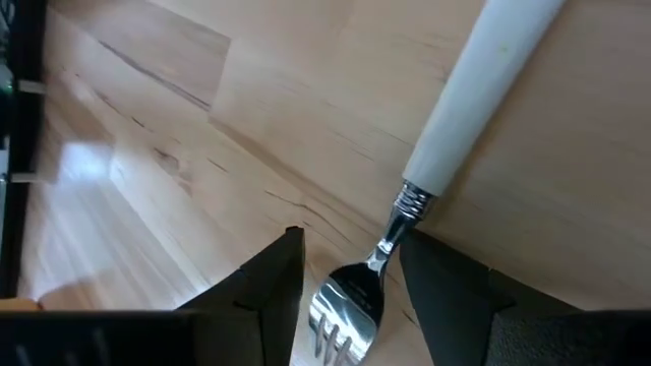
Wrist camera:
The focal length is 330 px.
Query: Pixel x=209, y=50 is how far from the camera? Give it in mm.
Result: 156 millimetres
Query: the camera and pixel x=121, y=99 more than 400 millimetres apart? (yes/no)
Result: no
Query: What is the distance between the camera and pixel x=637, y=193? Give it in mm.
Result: 69 millimetres
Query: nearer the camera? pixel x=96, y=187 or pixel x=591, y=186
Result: pixel x=591, y=186
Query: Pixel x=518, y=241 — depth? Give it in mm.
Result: 82 millimetres
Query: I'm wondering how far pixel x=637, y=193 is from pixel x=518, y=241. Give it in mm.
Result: 25 millimetres
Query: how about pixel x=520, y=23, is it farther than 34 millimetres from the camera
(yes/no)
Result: yes
